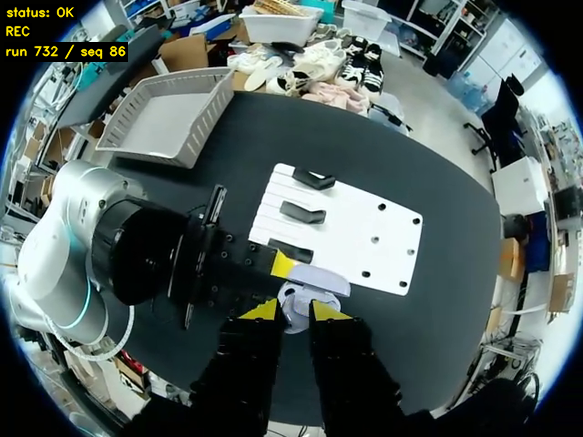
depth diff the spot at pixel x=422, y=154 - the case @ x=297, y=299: 0.215 meters
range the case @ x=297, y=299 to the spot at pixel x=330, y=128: 0.341 meters
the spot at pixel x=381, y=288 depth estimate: 0.299 meters
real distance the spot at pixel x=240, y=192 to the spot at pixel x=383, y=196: 0.263 meters
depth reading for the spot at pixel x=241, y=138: 0.341 meters
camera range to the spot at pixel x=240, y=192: 0.323 meters
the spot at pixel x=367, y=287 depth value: 0.305 meters
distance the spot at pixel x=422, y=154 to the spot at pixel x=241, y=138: 0.402 meters
